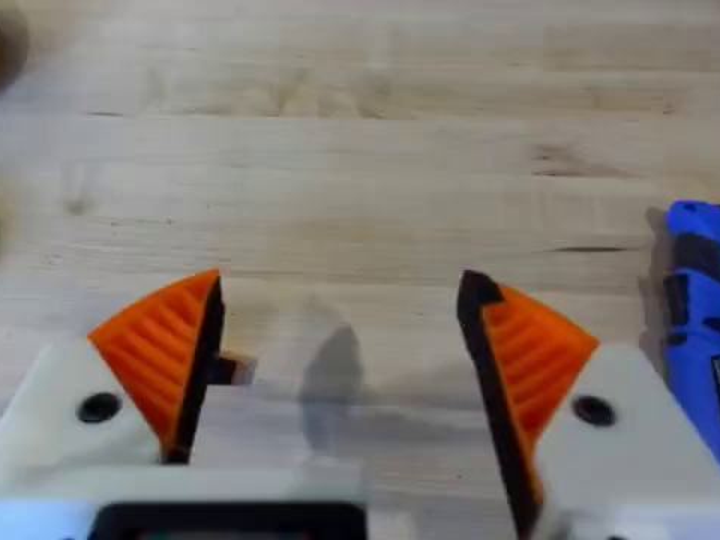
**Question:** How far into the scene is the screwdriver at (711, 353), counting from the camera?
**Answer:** 36.3 cm

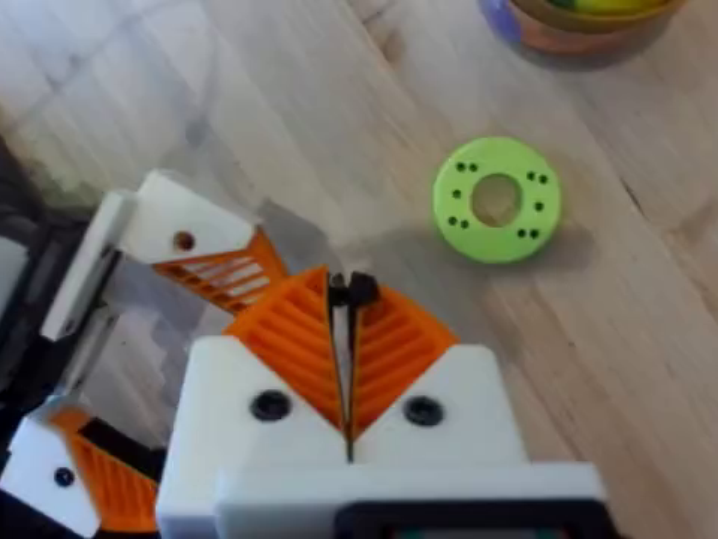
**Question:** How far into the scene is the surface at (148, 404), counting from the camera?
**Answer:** 43.5 cm

